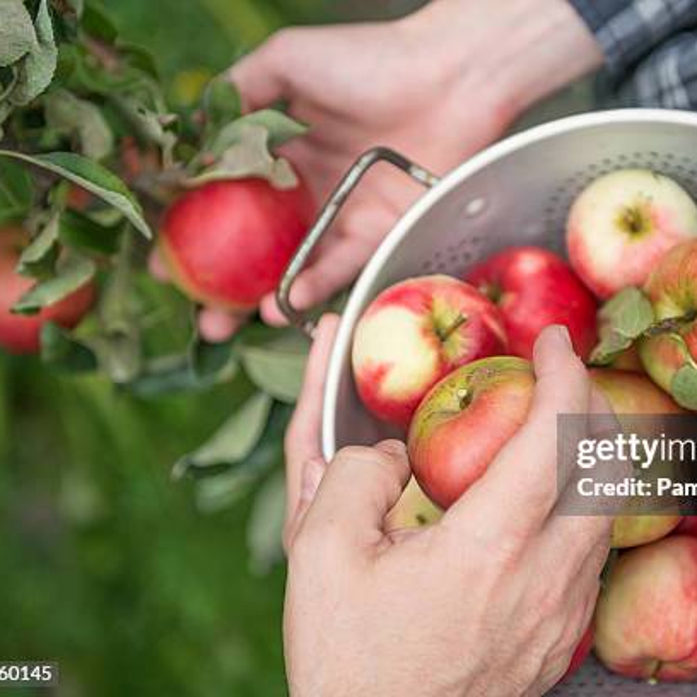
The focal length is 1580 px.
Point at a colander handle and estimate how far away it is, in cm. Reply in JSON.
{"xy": [332, 216], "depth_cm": 71.5}
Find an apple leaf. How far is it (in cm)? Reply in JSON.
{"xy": [89, 181], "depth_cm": 64.4}
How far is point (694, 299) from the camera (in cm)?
69.5
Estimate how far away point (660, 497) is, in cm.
69.0
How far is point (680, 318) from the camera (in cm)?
69.5
